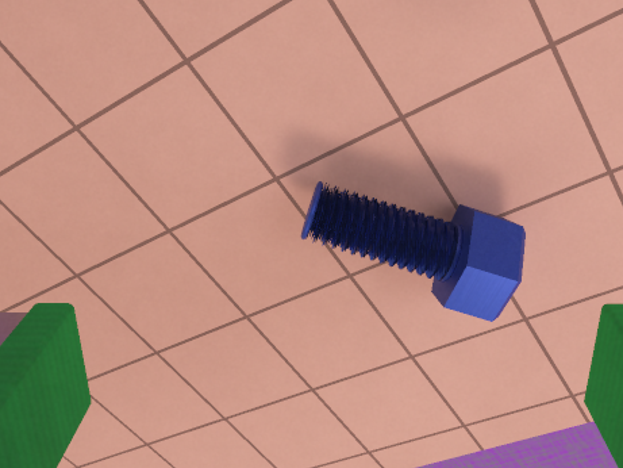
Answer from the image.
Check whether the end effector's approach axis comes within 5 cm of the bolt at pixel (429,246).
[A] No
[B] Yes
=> B
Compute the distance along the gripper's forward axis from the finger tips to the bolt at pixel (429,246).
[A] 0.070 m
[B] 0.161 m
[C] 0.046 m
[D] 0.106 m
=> A
